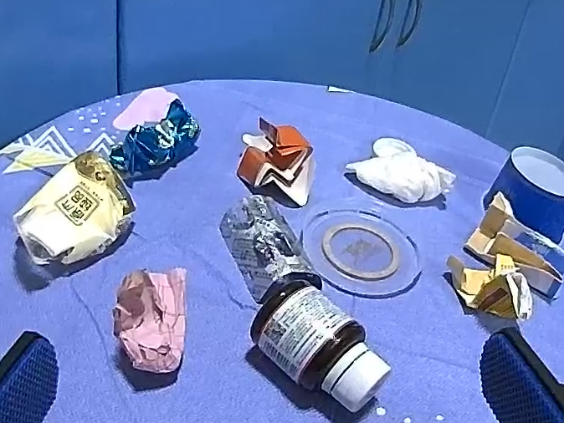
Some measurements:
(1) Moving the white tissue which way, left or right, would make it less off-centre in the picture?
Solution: Left.
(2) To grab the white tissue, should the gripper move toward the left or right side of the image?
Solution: Right.
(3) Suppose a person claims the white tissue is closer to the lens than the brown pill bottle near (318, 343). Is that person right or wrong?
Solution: Wrong.
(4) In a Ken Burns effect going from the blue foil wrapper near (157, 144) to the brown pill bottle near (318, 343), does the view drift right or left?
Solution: Right.
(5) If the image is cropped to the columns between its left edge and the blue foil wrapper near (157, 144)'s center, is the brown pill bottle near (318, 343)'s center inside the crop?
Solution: No.
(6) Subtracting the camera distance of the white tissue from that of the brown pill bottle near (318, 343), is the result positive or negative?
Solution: Negative.
